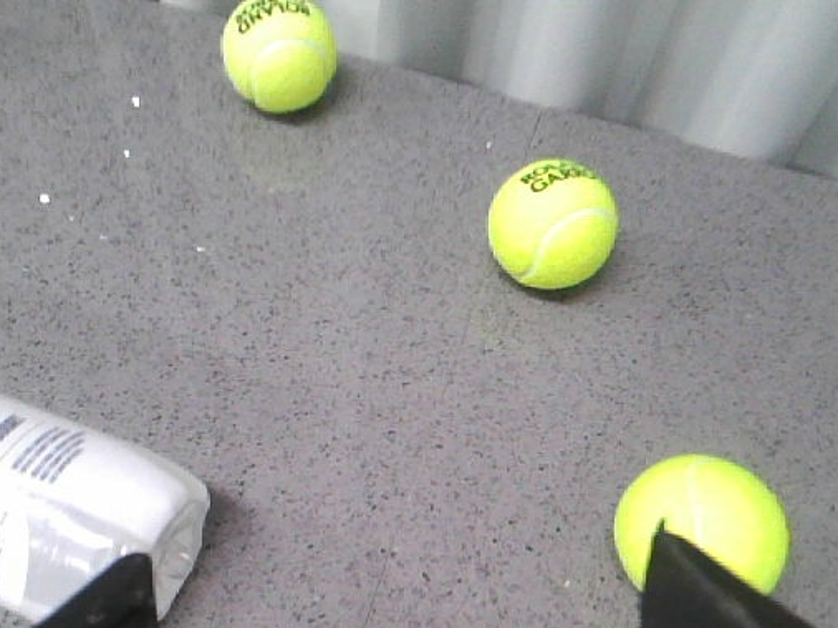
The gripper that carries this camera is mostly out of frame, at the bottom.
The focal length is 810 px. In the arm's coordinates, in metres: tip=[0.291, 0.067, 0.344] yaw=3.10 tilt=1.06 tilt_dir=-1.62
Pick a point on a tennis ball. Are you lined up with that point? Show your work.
Tennis ball: at (706, 497)
Spot straight below the gripper: below the picture
Error right in the picture ≈ 0.123 m
Error up in the picture ≈ 0.115 m
Picture right, in the arm's axes = (cos(yaw), sin(yaw)) = (cos(3.10), sin(3.10)) = (-0.999, 0.042)
Picture up, in the arm's axes = (-sin(yaw), cos(yaw)) = (-0.042, -0.999)
Move = error right × picture right + error up × picture up = 0.123 × (-0.999, 0.042) + 0.115 × (-0.042, -0.999) = (-0.128, -0.110) m
Target = tip + move = (0.291, 0.067) + (-0.128, -0.110) = (0.163, -0.043) m
Length of the move = √((-0.128)² + (-0.110)²) = 0.169 m
Lined up (within 0.02 m)? 0.169 ≥ 0.02, so no
